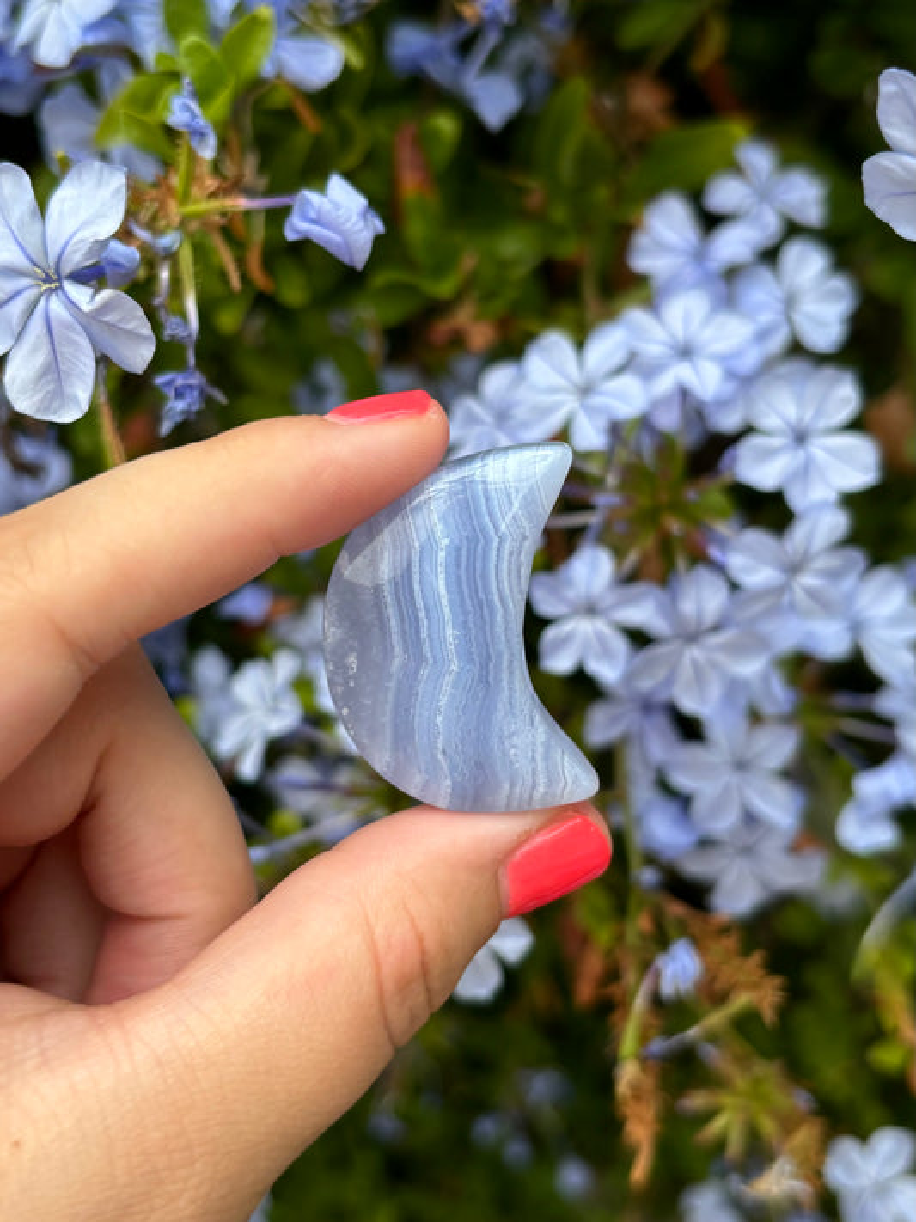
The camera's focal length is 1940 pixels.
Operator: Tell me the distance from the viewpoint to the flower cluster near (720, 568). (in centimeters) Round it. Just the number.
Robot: 33
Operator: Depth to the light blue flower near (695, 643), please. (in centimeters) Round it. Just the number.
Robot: 32
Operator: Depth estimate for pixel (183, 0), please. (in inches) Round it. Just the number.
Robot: 12
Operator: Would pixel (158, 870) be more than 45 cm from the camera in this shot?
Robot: No.
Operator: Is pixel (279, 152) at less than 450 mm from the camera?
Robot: Yes.
